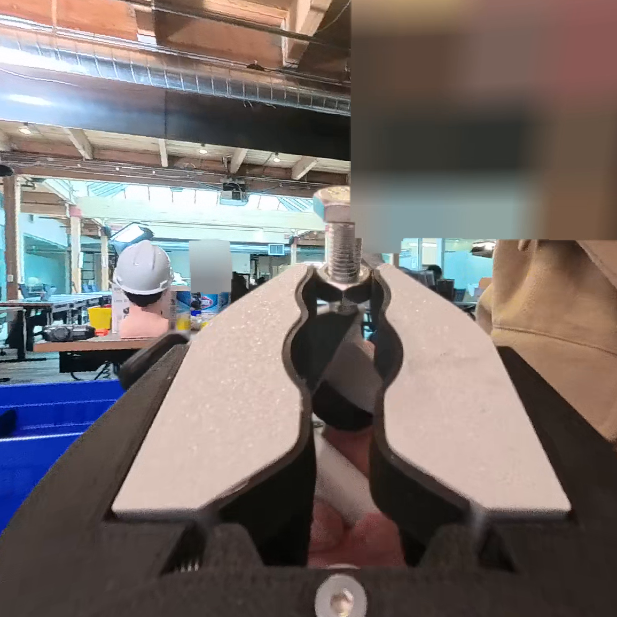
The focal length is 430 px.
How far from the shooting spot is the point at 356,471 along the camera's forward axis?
22.7cm

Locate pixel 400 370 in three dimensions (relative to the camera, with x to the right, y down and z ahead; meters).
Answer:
(0.019, 0.013, 0.086)

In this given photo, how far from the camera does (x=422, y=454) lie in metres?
0.069

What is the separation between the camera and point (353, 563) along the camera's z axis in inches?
8.49

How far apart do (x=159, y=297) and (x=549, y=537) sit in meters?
1.844

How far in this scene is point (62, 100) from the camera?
3973 millimetres

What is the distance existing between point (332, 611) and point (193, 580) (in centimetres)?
1.7

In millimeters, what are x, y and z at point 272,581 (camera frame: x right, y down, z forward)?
(-4, 32, 52)

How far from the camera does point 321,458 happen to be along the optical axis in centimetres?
22.0

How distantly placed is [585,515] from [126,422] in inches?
2.94

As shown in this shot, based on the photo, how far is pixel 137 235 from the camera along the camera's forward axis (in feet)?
12.214

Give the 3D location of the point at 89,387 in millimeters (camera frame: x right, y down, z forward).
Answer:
(-267, 99, 564)

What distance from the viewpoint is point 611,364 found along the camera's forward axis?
0.899ft

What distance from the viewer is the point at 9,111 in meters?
3.924

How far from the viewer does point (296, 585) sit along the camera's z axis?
51mm

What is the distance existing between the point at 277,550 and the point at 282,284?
0.421 ft
